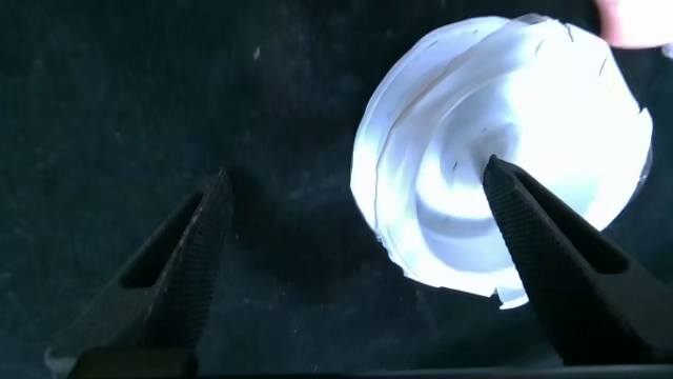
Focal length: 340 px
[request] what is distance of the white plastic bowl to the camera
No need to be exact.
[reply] I'd estimate 108 millimetres.
